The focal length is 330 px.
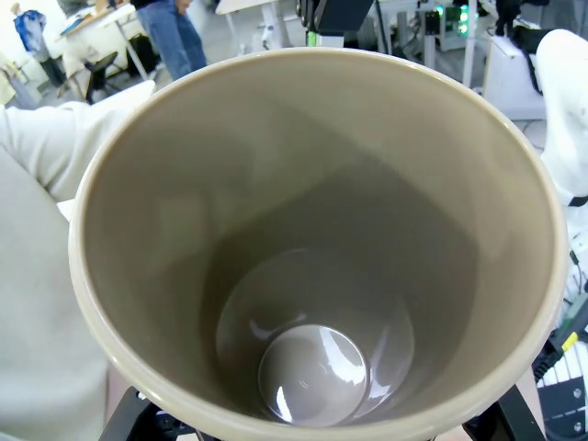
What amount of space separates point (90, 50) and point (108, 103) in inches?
109.18

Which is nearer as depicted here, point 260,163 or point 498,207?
point 498,207

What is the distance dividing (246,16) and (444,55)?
216.6cm

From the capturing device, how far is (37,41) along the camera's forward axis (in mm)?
2901

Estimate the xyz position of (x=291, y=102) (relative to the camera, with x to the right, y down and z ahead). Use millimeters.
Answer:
(-1, -36, 94)

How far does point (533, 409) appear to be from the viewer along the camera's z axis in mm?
286

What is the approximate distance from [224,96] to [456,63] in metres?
2.516

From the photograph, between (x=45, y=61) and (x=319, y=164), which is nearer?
(x=319, y=164)

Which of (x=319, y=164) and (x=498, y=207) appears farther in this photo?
(x=319, y=164)

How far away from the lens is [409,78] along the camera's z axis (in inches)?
3.23

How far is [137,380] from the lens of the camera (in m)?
0.045

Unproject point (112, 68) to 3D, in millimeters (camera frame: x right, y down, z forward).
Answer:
(-2022, -1753, 3058)

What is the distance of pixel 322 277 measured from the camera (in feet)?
0.415

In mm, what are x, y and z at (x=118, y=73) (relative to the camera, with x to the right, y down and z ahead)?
(-1957, -1709, 3116)

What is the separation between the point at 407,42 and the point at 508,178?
2.283 metres

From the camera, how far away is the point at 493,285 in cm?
6.9

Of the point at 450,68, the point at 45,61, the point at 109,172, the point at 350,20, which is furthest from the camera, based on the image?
the point at 45,61

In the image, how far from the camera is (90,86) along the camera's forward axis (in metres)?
2.785

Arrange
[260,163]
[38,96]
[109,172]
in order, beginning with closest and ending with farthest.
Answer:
[109,172] → [260,163] → [38,96]

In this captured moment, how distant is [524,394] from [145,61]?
3.874 metres

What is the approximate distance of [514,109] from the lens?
1.570 meters

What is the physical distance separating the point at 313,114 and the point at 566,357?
0.627m

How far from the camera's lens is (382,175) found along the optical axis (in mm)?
103
